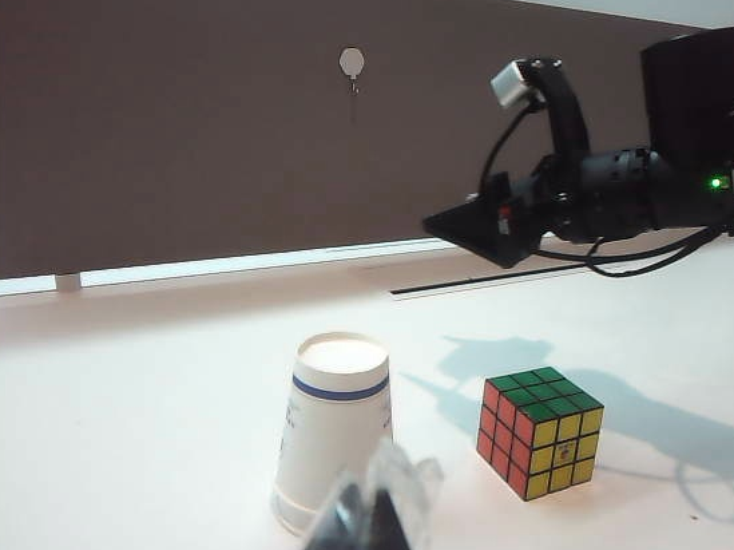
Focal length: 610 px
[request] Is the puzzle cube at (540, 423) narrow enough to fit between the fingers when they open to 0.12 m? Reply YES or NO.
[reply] YES
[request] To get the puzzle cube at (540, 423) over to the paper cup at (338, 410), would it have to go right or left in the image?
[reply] left
